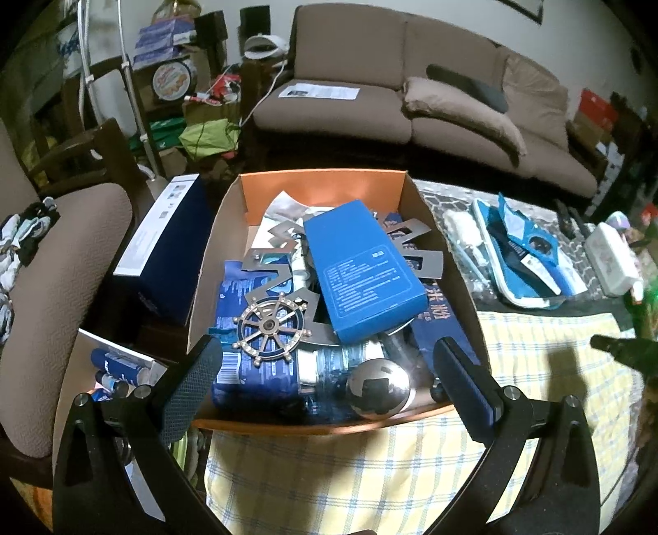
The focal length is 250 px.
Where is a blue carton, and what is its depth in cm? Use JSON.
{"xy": [371, 290], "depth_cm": 19.8}
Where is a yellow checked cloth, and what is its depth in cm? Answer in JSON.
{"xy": [391, 480], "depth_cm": 17.8}
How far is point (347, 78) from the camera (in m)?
1.09
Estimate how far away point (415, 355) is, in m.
0.18
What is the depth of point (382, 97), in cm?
88.1
